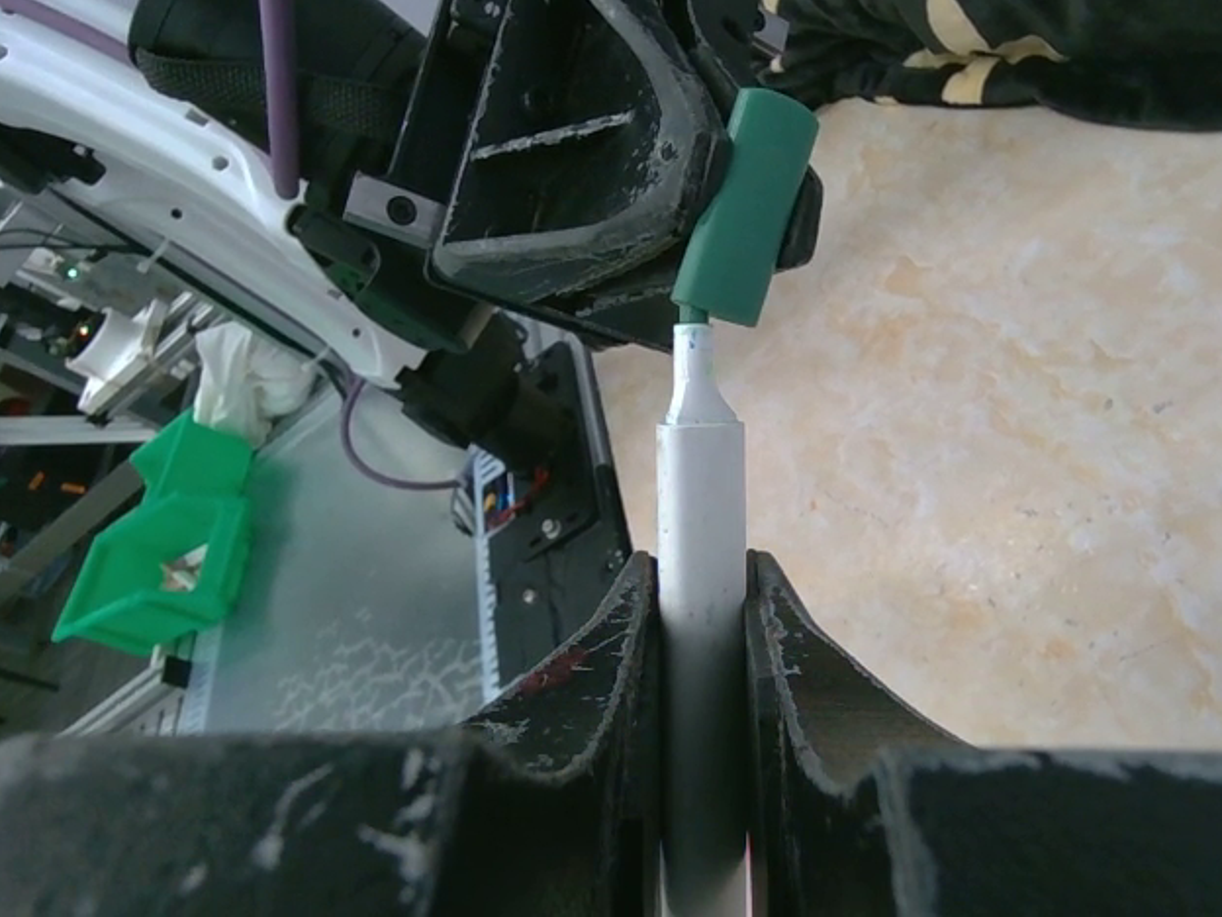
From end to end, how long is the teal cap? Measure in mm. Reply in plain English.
Lengthwise, the teal cap comes in at around 31 mm.
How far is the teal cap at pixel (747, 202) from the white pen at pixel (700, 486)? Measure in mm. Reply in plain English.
distance from the teal cap to the white pen is roughly 39 mm
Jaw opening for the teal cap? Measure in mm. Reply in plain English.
To grasp the teal cap, the gripper must open about 10 mm.
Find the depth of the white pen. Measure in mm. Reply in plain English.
The white pen appears at a camera distance of 114 mm.
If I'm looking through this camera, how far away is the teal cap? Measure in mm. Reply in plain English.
The distance from the camera to the teal cap is 115 mm.
